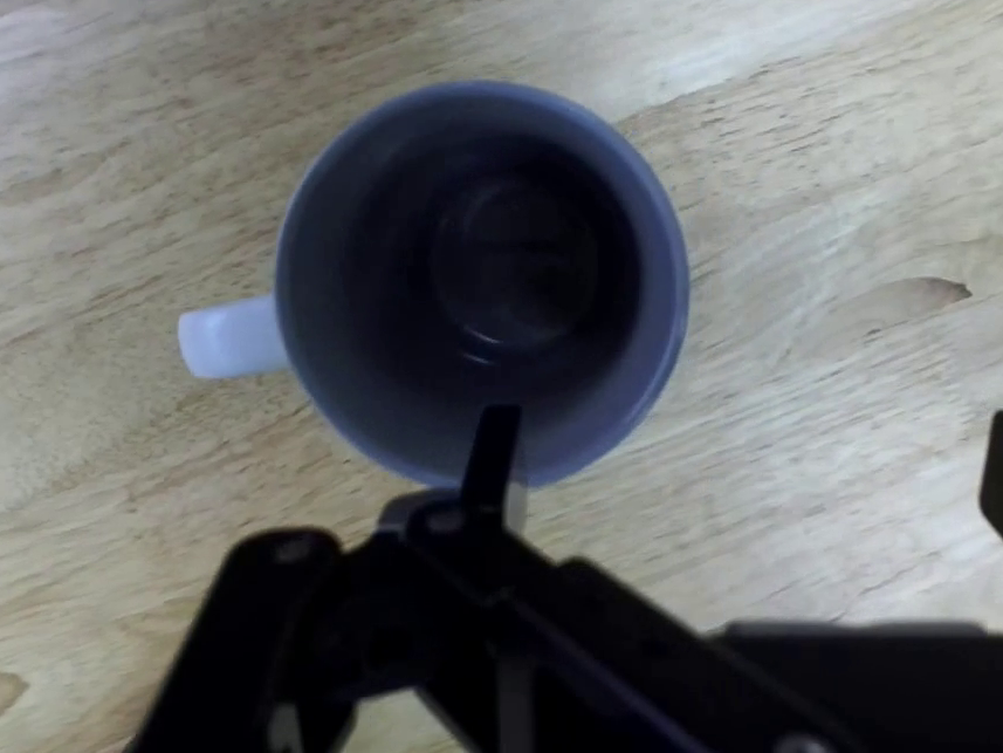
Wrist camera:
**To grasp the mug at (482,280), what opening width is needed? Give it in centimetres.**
8.3 cm.

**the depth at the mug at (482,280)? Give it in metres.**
0.292 m.

